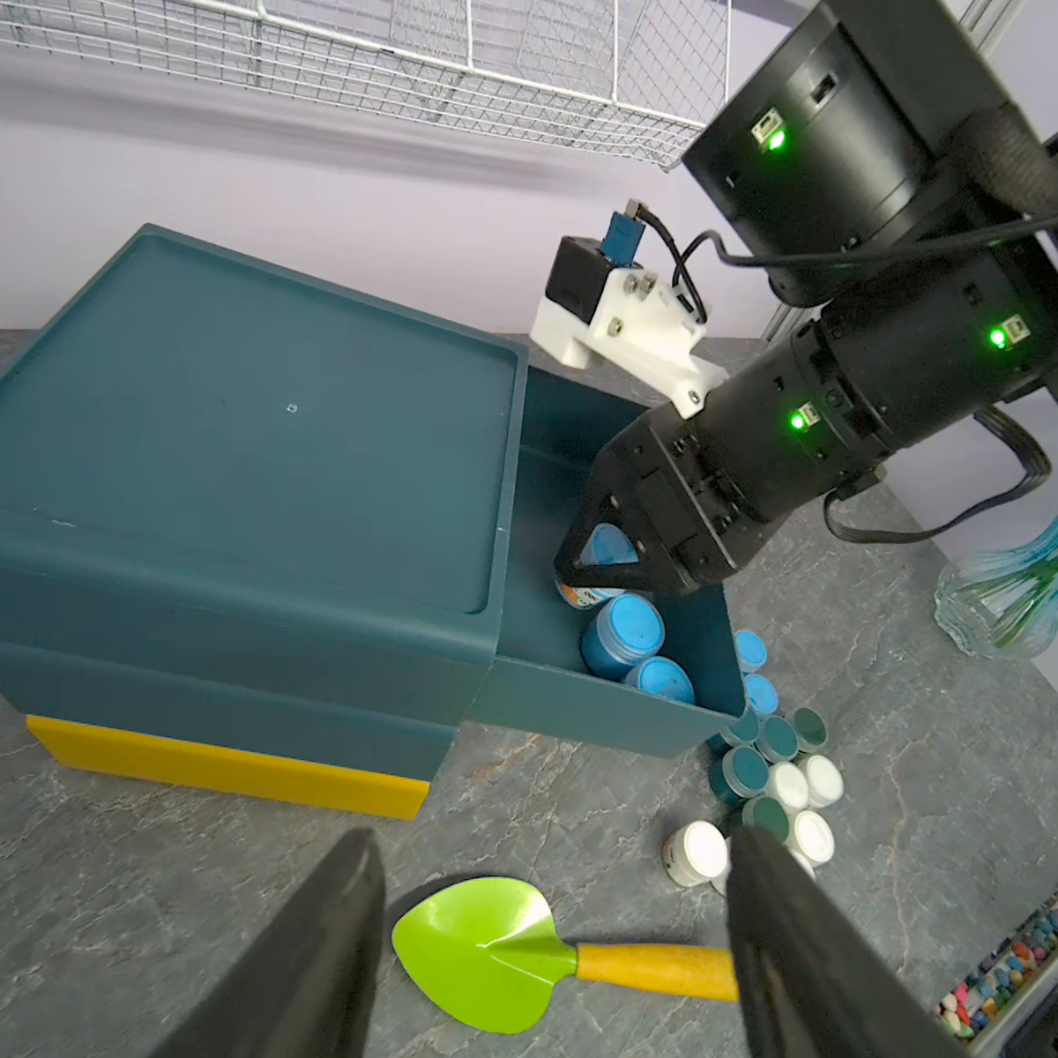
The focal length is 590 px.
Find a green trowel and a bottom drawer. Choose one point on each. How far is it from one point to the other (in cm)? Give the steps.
Green trowel: pixel (474, 951), depth ≈ 34.9 cm
Bottom drawer: pixel (226, 765), depth ≈ 32.1 cm
Difference across the image ≈ 17.3 cm
Depth difference = 34.9 - 32.1 = 2.8 cm
Total distance = sqrt(difference across the image^2 + depth difference^2) = sqrt(17.3^2 + 2.8^2) = 17.5 cm
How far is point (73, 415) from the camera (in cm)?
22.4
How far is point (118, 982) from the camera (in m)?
0.30
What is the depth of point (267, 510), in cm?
22.9
